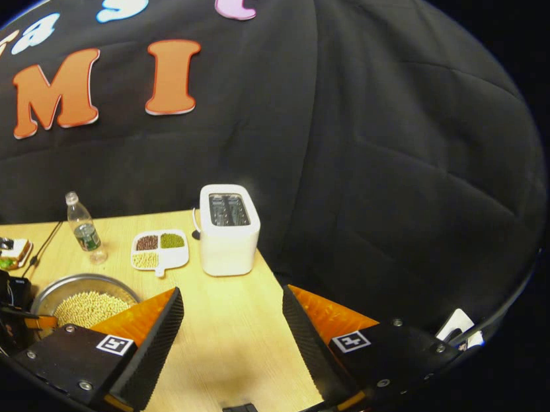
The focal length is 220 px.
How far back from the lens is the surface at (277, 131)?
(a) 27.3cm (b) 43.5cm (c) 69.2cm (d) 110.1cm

(c) 69.2cm

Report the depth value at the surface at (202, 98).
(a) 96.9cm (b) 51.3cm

(b) 51.3cm

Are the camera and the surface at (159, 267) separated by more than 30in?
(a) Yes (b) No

(b) No

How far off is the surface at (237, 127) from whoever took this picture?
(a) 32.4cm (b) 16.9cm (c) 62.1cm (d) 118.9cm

(c) 62.1cm

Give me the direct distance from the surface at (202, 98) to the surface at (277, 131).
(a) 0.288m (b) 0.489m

(a) 0.288m

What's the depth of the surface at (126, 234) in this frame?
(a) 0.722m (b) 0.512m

(b) 0.512m

